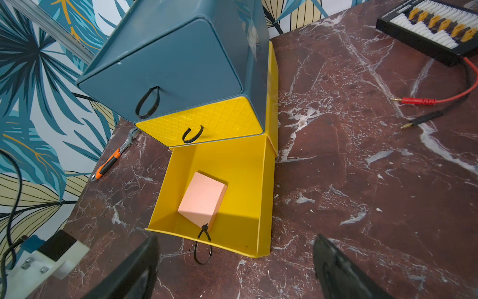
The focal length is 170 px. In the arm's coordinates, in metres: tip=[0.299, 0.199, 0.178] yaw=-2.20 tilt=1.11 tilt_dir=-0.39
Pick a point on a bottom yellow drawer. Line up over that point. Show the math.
Bottom yellow drawer: at (238, 161)
Going straight down, the gripper lands at: (290, 258)
Gap right in the image ≈ -0.069 m
Gap up in the image ≈ 0.145 m
Image right, in the arm's axes = (cos(yaw), sin(yaw)) = (cos(-2.20), sin(-2.20)) = (-0.589, -0.808)
Image up, in the arm's axes = (-sin(yaw), cos(yaw)) = (0.808, -0.589)
Move = gap right × image right + gap up × image up = -0.069 × (-0.589, -0.808) + 0.145 × (0.808, -0.589) = (0.158, -0.030) m
New position = tip + move = (0.299, 0.199) + (0.158, -0.030) = (0.457, 0.169) m
Distance to move = √(0.158² + (-0.030)²) = 0.161 m
Lined up before moving (within 0.02 m)? 0.161 ≥ 0.02, so no
